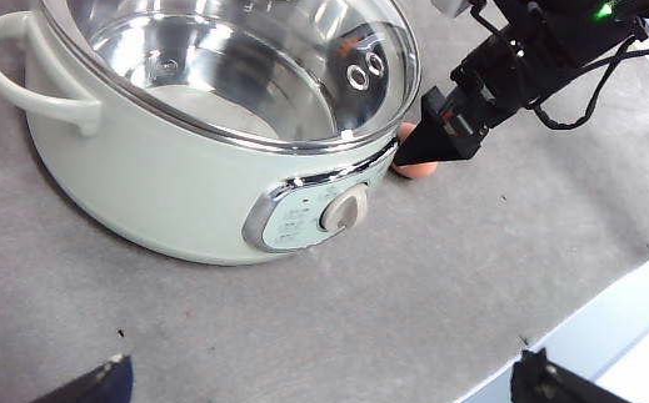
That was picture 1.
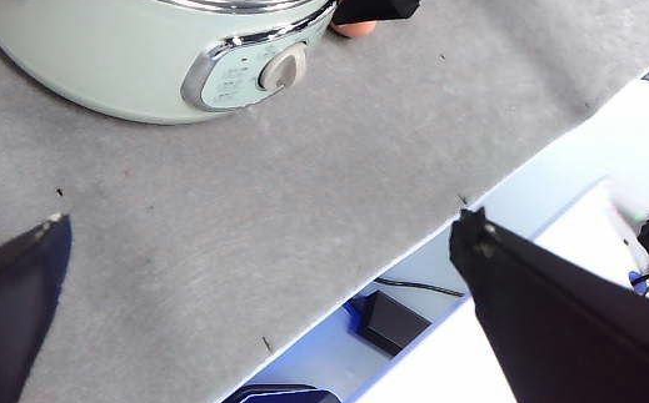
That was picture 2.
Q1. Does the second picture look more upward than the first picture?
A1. No.

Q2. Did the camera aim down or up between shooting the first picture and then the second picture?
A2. Down.

